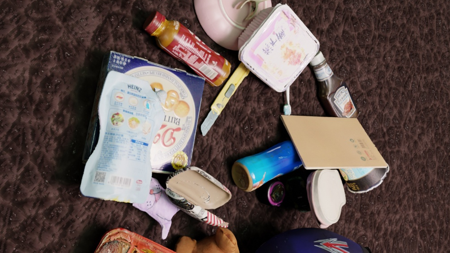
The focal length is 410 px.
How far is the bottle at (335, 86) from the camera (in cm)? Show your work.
Endpoints: (319, 51), (349, 117)
True span ≈ 17.4 cm
Span in the image = √((349 − 319)² + (117 − 51)²) = 72 px
Depth = focal length × true span ÷ span in the image = 410 × 17.4 ÷ 72 = 99.1 cm
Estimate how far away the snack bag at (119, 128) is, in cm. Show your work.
Endpoints: (137, 78), (110, 200)
True span ≈ 19.2 cm
Span in the image = √((137 − 110)² + (200 − 78)²) = 125 px
Depth = focal length × true span ÷ span in the image = 410 × 19.2 ÷ 125 = 63.0 cm
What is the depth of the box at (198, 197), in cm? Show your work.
Endpoints: (165, 183), (228, 223)
True span ≈ 13.1 cm
Span in the image = √((228 − 165)² + (223 − 183)²) = 75 px
Depth = focal length × true span ÷ span in the image = 410 × 13.1 ÷ 75 = 71.6 cm
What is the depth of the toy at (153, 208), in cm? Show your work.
Endpoints: (133, 203), (165, 238)
True span ≈ 8.1 cm
Span in the image = √((165 − 133)² + (238 − 203)²) = 47 px
Depth = focal length × true span ÷ span in the image = 410 × 8.1 ÷ 47 = 70.7 cm
